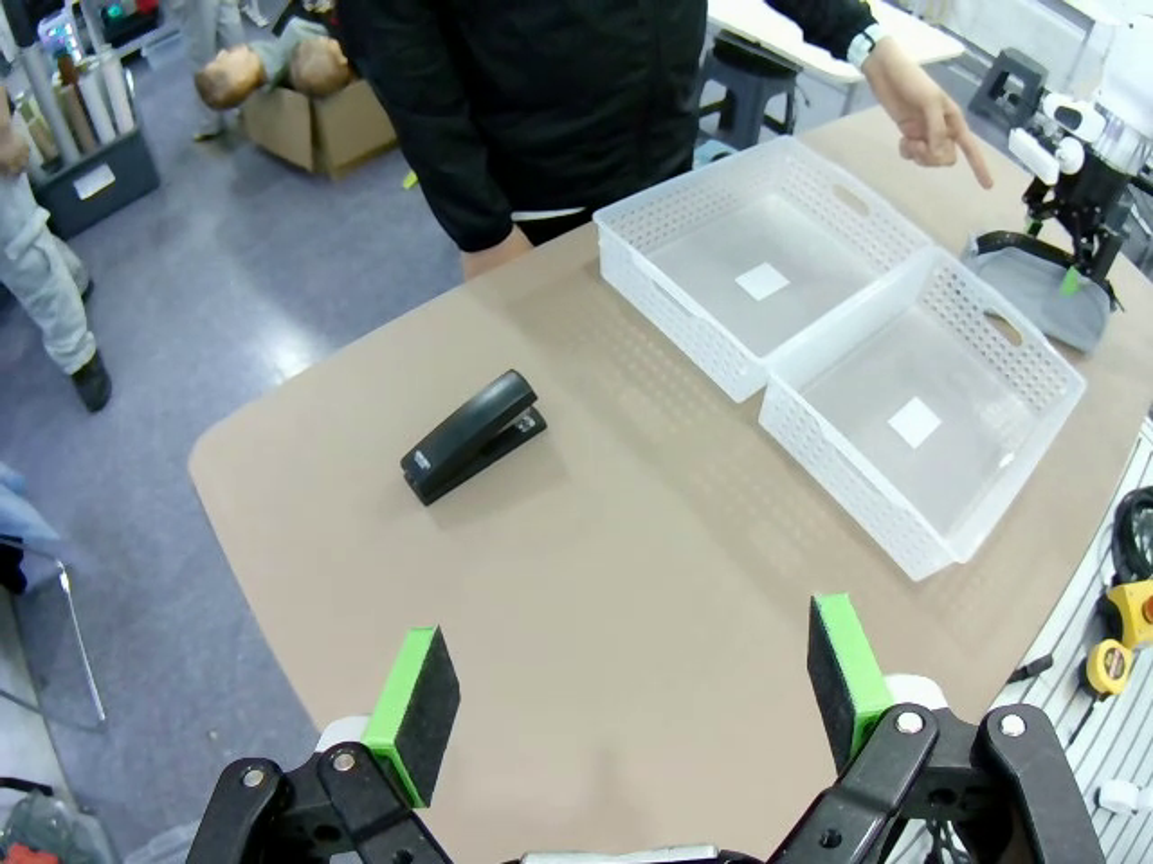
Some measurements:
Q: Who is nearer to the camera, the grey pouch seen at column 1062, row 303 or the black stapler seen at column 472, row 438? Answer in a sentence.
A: From the camera's viewpoint, the closer of the grey pouch seen at column 1062, row 303 and the black stapler seen at column 472, row 438 is the black stapler.
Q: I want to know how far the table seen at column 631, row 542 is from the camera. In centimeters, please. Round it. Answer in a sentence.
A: The depth of the table seen at column 631, row 542 is 49 centimeters.
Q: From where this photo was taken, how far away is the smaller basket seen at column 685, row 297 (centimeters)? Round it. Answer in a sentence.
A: The camera sees the smaller basket seen at column 685, row 297 at a depth of 52 centimeters.
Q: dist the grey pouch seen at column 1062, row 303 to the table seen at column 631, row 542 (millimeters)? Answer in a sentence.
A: distance from the grey pouch seen at column 1062, row 303 to the table seen at column 631, row 542 is roughly 600 millimeters
